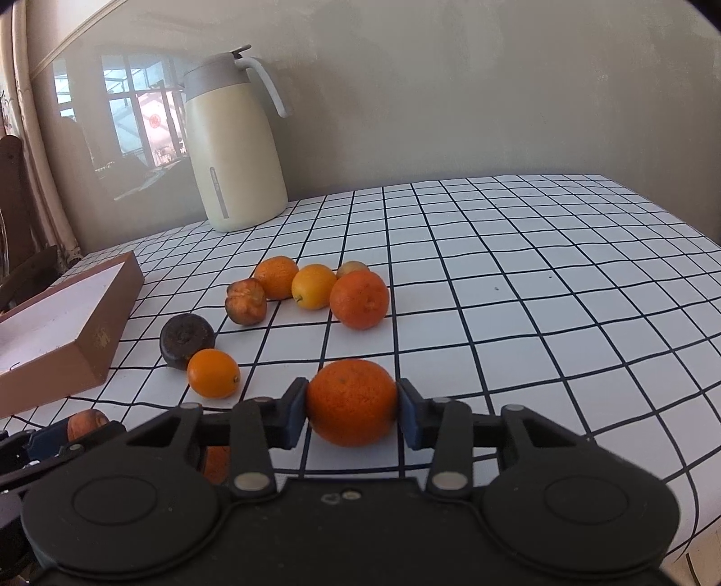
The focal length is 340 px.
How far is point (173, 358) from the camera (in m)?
0.21
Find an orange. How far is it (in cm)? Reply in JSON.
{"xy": [352, 401], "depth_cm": 11.6}
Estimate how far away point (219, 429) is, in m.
0.09
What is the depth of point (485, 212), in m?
0.38
